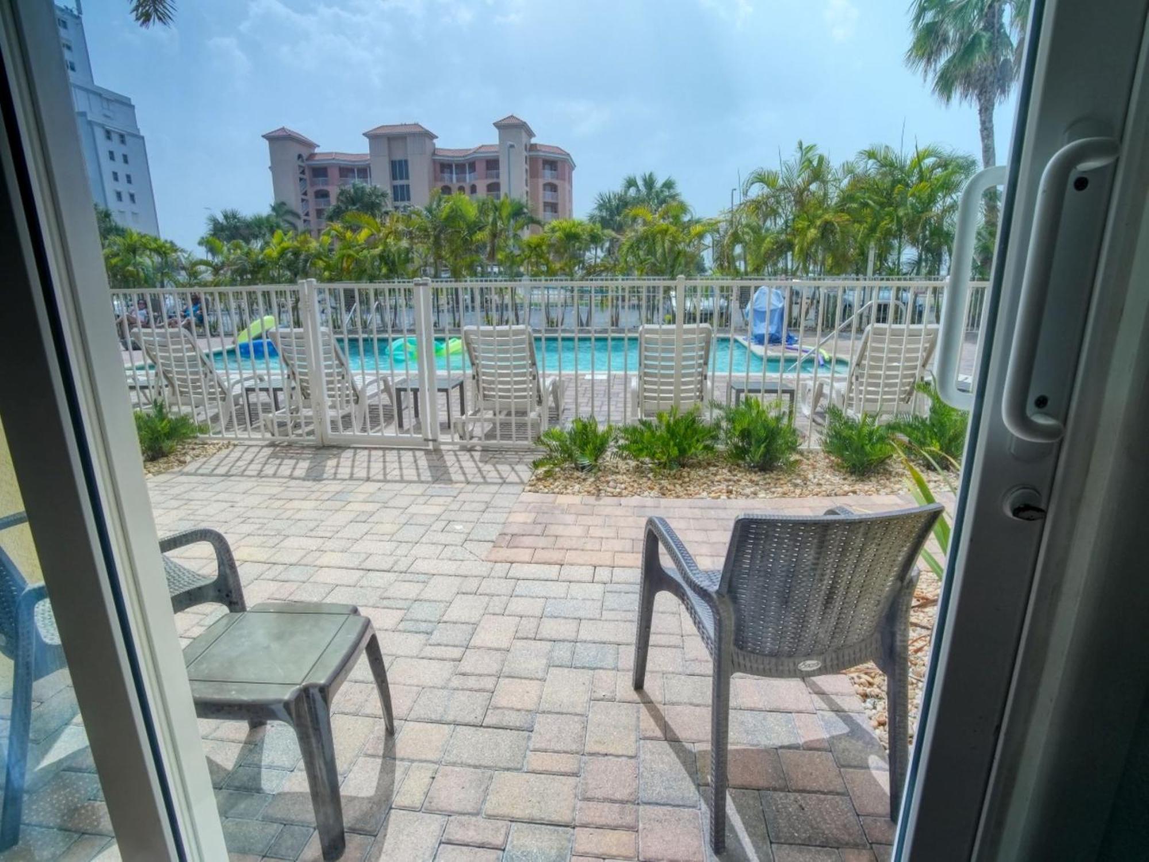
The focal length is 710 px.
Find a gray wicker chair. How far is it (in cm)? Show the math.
Location: (795, 608)
Edge pixels: (636, 642), (916, 580)
Span in pixels = sqrt((916 - 636)^2 + (642 - 580)^2) = 287 px
Actual span ≈ 61.0 cm
Distance from the camera = focal length * actual span / span in pixels = 710 * 61.0 / 287 = 150.9 cm
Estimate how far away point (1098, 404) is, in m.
1.00
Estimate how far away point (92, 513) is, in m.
1.09
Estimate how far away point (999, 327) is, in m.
1.04
